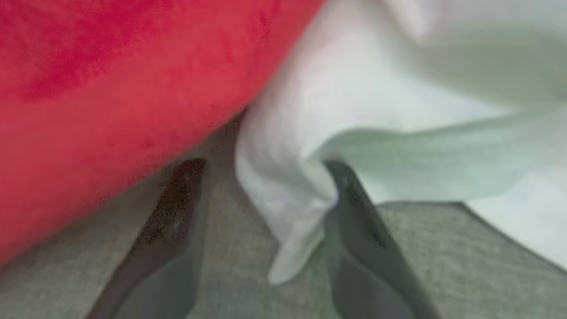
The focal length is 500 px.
1. Give the depth of the spot at column 338, row 25 relative to the camera. (in cm) No need to be exact.
10 cm, roughly.
2. What distance separates the spot at column 311, row 243 from the camera in cm? No need to be exact.
Roughly 11 cm from the viewpoint.
3. What is the distance between the camera and the spot at column 250, row 166 in cm? No need to be exact.
11 cm, roughly.
4. What's the spatial distance between the spot at column 286, row 132 and the spot at column 129, row 139 in cm? No need to be exact.
They're about 3 cm apart.
